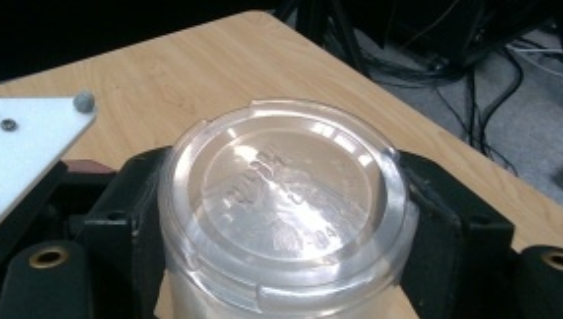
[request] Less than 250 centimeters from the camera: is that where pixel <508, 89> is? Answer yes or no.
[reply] yes
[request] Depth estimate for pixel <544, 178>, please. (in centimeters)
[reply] approx. 128.3 centimeters
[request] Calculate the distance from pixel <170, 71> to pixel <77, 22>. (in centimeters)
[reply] approx. 65.6 centimeters
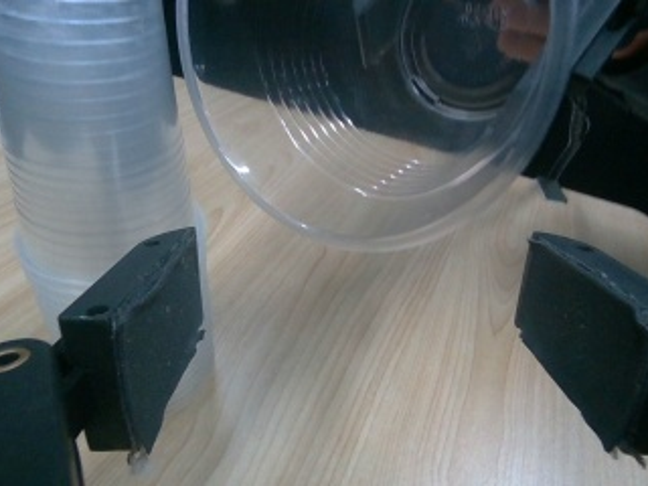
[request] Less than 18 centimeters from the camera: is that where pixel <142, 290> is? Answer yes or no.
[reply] yes
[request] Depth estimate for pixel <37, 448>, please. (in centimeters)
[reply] approx. 5.0 centimeters
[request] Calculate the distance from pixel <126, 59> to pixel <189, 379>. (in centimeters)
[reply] approx. 14.9 centimeters
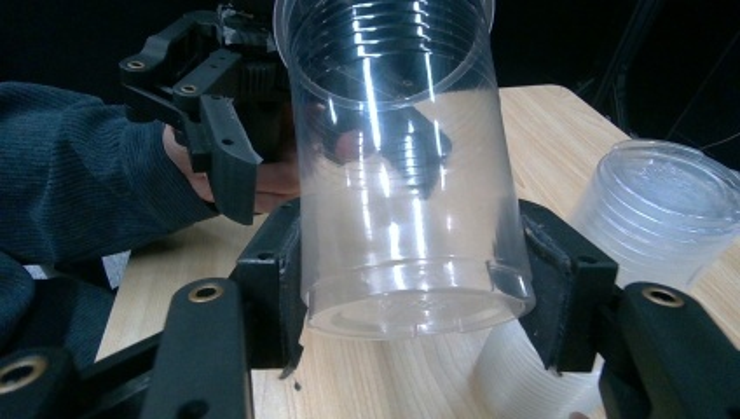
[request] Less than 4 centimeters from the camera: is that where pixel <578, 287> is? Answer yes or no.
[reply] no
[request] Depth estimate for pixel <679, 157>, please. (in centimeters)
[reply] approx. 14.7 centimeters
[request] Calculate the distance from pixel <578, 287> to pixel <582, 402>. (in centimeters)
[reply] approx. 17.0 centimeters
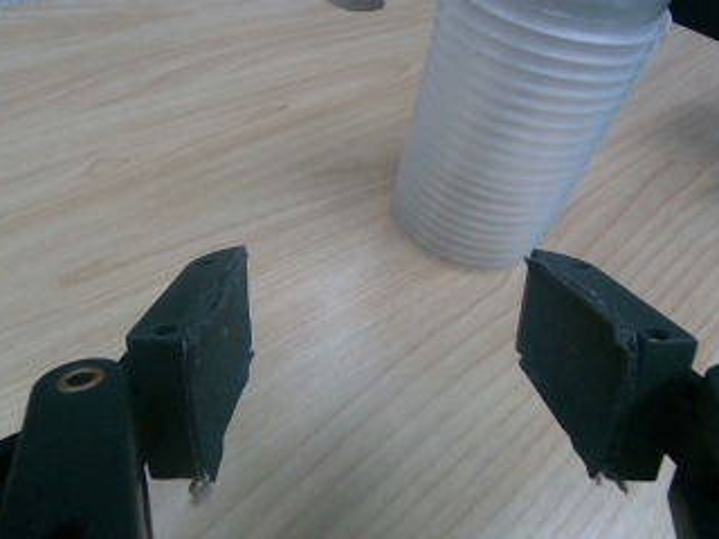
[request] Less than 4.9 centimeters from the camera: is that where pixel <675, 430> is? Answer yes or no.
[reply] no
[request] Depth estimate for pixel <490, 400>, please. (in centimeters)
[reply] approx. 16.6 centimeters
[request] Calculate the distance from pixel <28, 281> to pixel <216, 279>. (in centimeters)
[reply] approx. 12.7 centimeters
